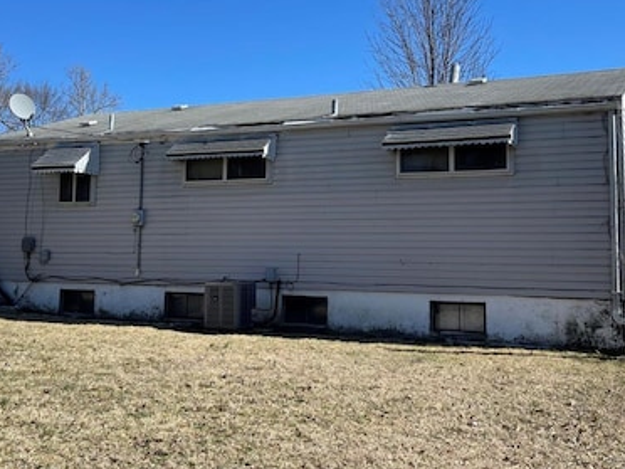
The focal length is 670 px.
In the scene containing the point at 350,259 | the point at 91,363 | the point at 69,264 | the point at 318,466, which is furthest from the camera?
the point at 69,264

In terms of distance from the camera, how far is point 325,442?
16.5 feet

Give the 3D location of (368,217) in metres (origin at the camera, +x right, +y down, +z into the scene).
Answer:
(0.91, -0.28, 10.89)

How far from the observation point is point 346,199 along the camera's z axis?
435 inches

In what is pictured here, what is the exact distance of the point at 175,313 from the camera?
1243 centimetres

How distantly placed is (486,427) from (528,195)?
204 inches

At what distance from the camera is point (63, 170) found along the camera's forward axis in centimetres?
1254

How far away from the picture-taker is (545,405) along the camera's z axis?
20.4 ft

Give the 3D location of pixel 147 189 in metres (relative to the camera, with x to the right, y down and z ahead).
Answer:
(-3.10, -0.86, 12.54)

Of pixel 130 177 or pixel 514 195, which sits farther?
pixel 130 177

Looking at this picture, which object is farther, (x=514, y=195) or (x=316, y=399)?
(x=514, y=195)

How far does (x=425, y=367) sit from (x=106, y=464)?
172 inches

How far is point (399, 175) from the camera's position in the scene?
10.7 m

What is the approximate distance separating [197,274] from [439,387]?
6.26m

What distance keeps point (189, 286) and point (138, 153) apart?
107 inches

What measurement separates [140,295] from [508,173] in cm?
692

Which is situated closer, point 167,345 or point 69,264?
point 167,345

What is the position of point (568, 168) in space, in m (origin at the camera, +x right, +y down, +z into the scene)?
(3.67, -0.95, 9.66)

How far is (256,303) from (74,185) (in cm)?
452

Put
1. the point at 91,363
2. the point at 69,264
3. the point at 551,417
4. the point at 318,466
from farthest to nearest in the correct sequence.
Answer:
the point at 69,264
the point at 91,363
the point at 551,417
the point at 318,466

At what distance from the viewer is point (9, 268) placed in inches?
540

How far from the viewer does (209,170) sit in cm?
1210

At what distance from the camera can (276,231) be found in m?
11.5
